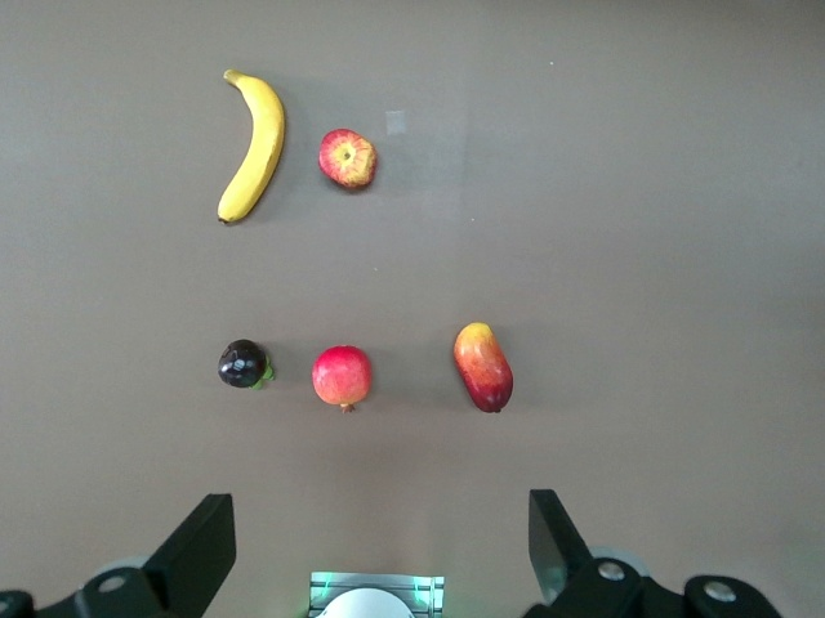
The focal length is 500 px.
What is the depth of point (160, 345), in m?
0.68
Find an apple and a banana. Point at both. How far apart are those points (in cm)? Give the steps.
Apple: at (348, 157), depth ~ 59.6 cm
Banana: at (253, 174), depth ~ 62.1 cm
Offset across the image ~ 12.3 cm
Depth offset = 62.1 - 59.6 = 2.5 cm
Distance = sqrt(offset across the image**2 + depth offset**2) = sqrt(12.3**2 + 2.5**2) = 12.6 cm
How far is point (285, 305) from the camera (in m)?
0.68
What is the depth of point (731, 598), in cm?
9.2
